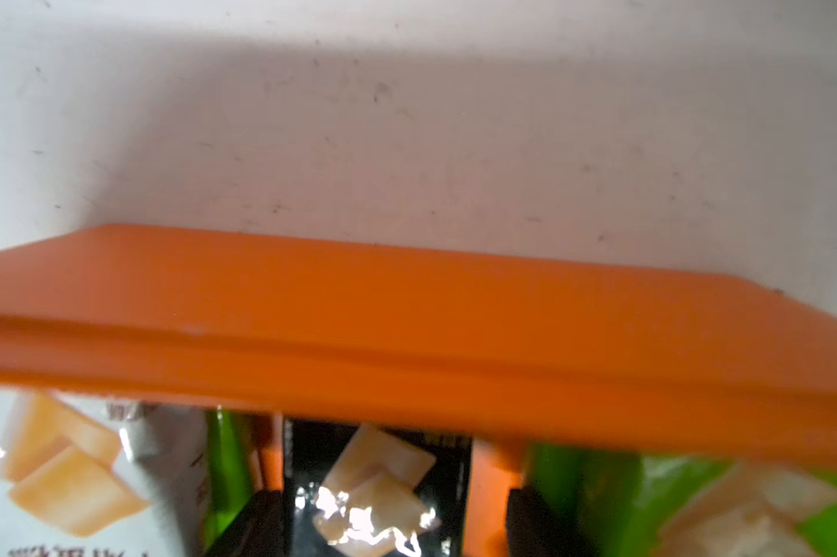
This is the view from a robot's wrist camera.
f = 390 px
Which side edge of the image, right or left, would the white packet at (83, 477) reach if pushed sideways along the longest route out?
A) left B) right

B

Which sits closer to the frame's left border: the white packet at (83, 477) or the green packet at (724, 543)?
A) the green packet B) the white packet

B

Which way does the black packet at (376, 484) slide in the picture if it's pulled toward the green packet at (724, 543), right or left?
A) right B) left

A

